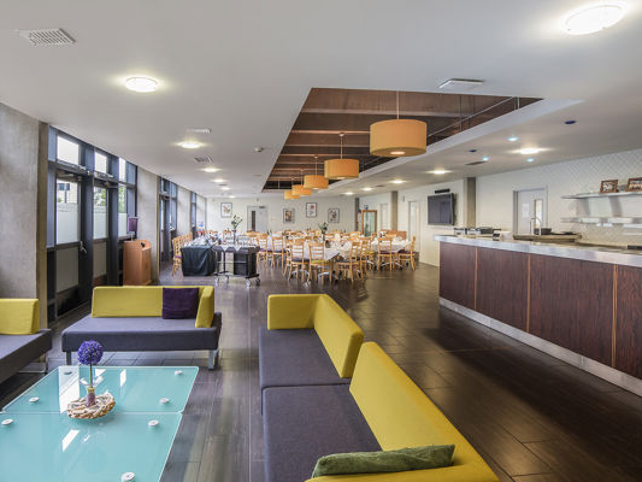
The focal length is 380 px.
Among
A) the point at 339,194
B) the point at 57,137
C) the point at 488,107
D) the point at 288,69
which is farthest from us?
the point at 339,194

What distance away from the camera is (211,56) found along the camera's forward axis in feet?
8.54

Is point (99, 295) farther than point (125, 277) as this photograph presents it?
No

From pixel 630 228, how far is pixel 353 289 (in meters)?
4.68

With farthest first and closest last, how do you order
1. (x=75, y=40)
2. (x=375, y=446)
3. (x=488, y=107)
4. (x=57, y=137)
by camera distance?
1. (x=488, y=107)
2. (x=57, y=137)
3. (x=75, y=40)
4. (x=375, y=446)

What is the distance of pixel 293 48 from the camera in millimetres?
2566

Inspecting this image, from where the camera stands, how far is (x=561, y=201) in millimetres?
8234

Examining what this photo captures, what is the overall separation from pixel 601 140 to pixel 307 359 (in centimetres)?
571

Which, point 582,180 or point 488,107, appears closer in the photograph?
point 488,107

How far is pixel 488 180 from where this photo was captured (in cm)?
1036

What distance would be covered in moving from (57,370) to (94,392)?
72 centimetres

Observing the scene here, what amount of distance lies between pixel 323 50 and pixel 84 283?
18.3 feet

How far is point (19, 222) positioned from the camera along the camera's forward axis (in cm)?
372

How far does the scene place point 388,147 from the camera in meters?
3.98

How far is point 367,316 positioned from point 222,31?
4383 mm

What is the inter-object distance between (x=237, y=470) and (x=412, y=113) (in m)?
5.29

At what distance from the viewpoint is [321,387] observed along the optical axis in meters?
2.34

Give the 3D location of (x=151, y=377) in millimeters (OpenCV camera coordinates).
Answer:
(-1281, 1026, 2681)

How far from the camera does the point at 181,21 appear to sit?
82.9 inches

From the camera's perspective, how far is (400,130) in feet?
13.0

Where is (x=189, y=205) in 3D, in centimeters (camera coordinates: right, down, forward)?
(-549, -147, 1501)

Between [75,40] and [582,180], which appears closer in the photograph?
[75,40]

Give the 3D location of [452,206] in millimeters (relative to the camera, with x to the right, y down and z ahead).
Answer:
(3614, -975, 11374)
